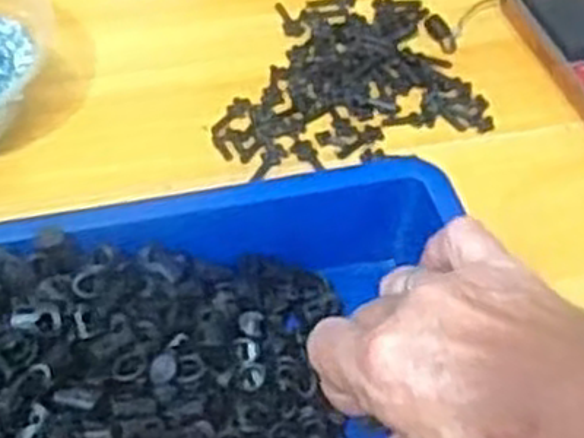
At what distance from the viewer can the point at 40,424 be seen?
1.241ft

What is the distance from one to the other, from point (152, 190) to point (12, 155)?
76 mm

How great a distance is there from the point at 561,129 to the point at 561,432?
0.894 feet

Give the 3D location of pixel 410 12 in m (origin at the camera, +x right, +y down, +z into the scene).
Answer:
(0.070, -0.123, 0.626)

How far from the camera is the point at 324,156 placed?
55.5 cm

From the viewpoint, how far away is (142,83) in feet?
1.895

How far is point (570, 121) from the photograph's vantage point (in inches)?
22.95

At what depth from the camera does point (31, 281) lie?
40.9cm

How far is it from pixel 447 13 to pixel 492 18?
0.026 metres

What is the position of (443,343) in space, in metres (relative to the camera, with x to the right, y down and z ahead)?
(0.049, 0.041, 0.360)

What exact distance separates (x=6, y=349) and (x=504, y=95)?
32.3 centimetres

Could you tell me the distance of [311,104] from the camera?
1.873ft

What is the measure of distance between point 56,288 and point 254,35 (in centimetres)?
24.7

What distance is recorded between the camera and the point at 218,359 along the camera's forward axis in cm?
43.0

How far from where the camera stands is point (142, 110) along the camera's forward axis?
1.856 feet

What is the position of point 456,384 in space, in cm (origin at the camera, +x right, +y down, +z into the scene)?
(5.3, 5.3, 35.3)

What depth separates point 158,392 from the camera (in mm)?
413
